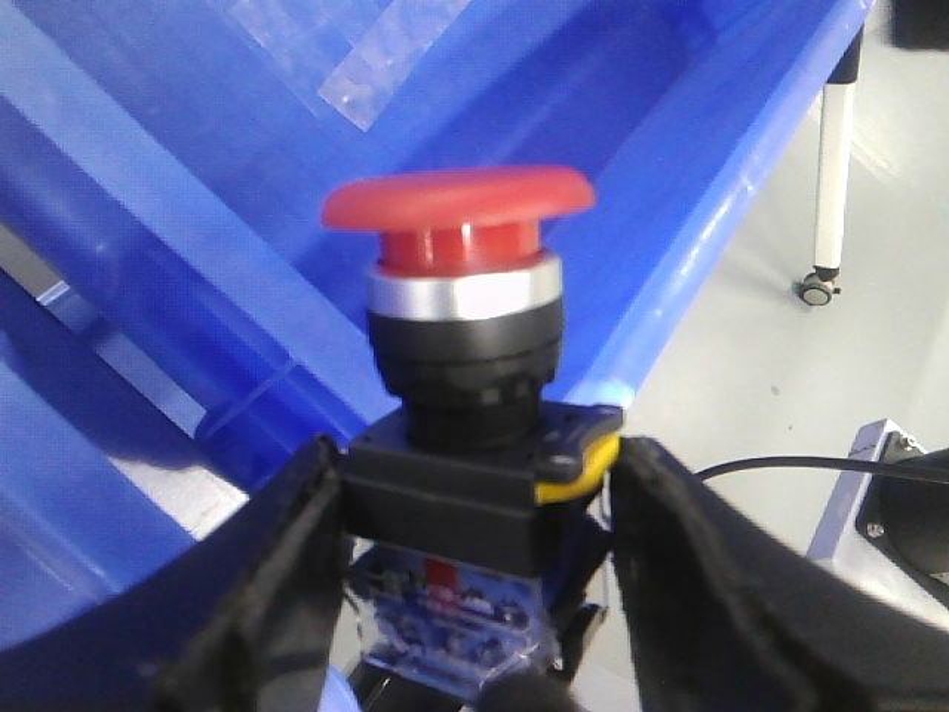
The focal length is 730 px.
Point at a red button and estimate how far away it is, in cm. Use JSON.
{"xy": [450, 223], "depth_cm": 9.6}
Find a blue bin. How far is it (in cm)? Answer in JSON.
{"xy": [180, 134], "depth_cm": 31.3}
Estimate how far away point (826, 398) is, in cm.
139.7
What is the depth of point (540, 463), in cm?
10.2
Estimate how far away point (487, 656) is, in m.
0.113
